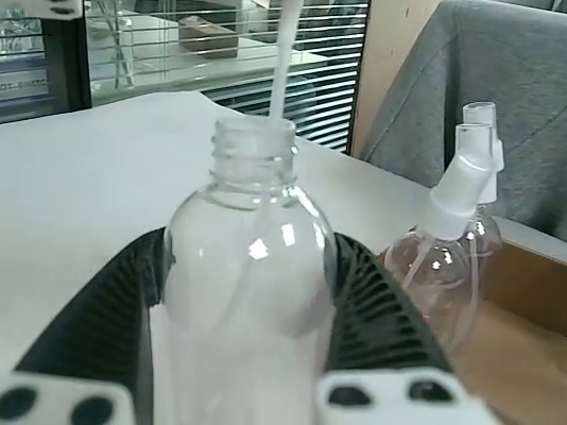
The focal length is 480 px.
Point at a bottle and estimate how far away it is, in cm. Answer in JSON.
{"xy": [250, 243], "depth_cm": 11.1}
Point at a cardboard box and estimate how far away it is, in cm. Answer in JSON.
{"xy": [514, 360], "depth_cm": 31.1}
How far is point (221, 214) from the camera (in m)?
0.11
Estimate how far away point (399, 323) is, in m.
0.09
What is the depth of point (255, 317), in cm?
11.4
